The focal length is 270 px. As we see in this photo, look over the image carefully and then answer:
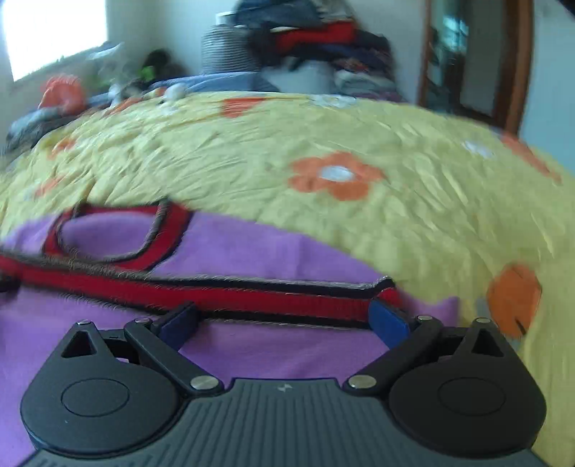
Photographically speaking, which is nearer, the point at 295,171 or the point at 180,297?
the point at 180,297

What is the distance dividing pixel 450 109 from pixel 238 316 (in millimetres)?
3935

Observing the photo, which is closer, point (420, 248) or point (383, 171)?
point (420, 248)

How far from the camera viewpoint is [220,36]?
53.18 inches

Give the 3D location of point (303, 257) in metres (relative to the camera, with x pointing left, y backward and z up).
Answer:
(-0.012, -0.173, -0.010)

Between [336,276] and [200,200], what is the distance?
14.9 centimetres

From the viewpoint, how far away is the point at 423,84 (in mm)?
1737

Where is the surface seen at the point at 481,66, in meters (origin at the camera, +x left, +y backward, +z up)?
(-2.655, -2.268, 2.362)

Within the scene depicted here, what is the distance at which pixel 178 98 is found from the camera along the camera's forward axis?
58.8cm

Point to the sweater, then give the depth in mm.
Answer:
[270, 345], 131 mm

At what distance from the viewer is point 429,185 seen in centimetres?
24.5

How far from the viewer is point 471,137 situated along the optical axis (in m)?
0.36

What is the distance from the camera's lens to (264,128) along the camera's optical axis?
0.38 metres

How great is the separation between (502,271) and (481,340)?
12.8 centimetres

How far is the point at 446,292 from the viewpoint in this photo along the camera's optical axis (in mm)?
150

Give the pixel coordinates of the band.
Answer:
[252,295]

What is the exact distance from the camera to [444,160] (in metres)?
0.29

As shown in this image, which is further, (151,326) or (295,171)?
(295,171)

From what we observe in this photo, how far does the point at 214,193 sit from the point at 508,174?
38.5cm
